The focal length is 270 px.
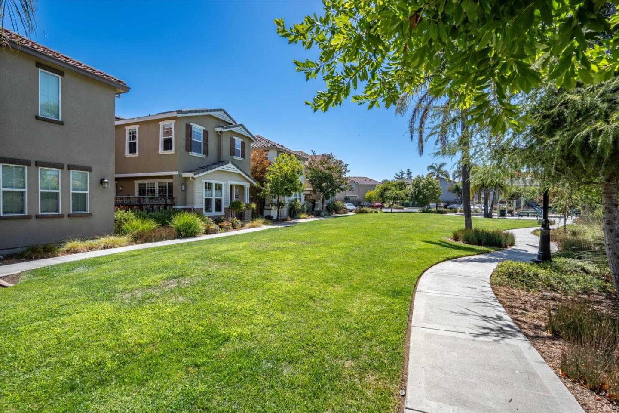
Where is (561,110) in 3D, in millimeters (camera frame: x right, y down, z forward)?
(4019, -1534, 4293)

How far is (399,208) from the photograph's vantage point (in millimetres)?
48000

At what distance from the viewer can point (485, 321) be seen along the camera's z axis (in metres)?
4.04

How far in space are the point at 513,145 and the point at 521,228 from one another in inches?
653

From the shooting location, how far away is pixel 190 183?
52.8 feet

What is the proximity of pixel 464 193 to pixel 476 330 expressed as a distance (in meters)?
10.9

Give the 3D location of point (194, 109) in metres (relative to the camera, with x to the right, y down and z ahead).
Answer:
(-7.23, -6.12, 16.91)

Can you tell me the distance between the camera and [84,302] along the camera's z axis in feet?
14.1

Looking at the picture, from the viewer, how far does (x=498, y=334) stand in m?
3.66

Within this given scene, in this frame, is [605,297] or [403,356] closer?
[403,356]

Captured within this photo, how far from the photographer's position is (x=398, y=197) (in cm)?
3922

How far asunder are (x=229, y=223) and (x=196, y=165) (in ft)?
13.7

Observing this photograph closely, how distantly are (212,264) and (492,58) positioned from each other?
621 centimetres

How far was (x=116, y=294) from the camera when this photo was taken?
464 centimetres

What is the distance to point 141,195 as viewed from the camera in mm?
16672

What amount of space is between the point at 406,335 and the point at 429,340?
283 mm

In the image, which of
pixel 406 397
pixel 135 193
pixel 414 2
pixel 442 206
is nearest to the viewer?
pixel 414 2

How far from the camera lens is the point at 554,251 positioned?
31.0 feet

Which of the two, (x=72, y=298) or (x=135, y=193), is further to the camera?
(x=135, y=193)

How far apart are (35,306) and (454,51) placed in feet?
21.9

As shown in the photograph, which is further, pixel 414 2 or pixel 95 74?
pixel 95 74

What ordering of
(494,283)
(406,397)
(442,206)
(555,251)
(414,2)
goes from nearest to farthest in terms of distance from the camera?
1. (414,2)
2. (406,397)
3. (494,283)
4. (555,251)
5. (442,206)

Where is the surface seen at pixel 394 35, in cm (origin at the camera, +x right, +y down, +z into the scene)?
(88, -177, 279)
